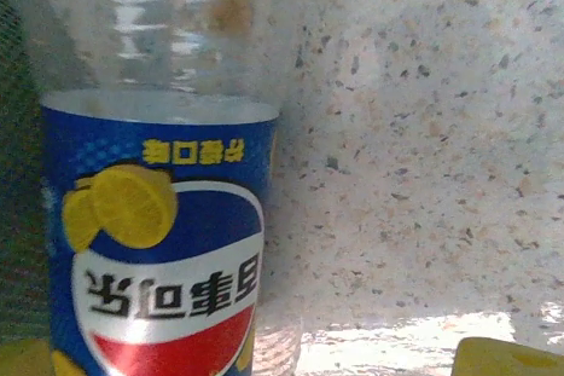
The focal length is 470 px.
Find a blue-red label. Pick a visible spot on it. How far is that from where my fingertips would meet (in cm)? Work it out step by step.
Where the fingertips would meet: at (251, 362), depth ≈ 9.3 cm
Blue-red label: at (120, 353), depth ≈ 10.8 cm
Ahead = object depth − fingertip depth = 10.8 − 9.3 = 1.5 cm
Right of the fingertips ≈ -3.0 cm
Down from the fingertips ≈ 0.4 cm
Distance = √(ahead² + right² + down²) = √(1.5² + (-3.0)² + 0.4²) = 3.4 cm
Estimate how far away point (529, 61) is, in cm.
11.5
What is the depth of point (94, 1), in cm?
15.1
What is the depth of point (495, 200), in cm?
12.6
